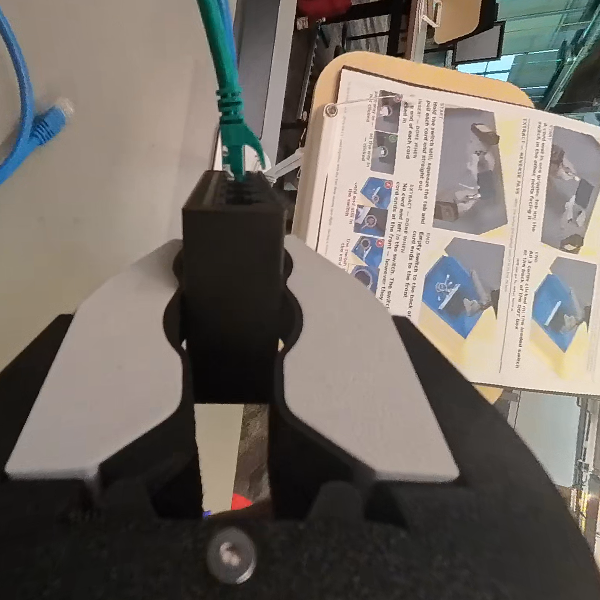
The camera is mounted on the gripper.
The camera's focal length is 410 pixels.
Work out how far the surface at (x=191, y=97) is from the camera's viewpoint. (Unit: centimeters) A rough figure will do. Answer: 38
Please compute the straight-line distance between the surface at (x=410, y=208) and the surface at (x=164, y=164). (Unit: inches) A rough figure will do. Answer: 9
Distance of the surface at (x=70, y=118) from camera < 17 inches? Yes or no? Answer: Yes.
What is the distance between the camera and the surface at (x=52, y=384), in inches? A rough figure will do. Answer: 3
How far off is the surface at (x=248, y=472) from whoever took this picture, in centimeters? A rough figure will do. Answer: 259
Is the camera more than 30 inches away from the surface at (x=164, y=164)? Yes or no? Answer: No.
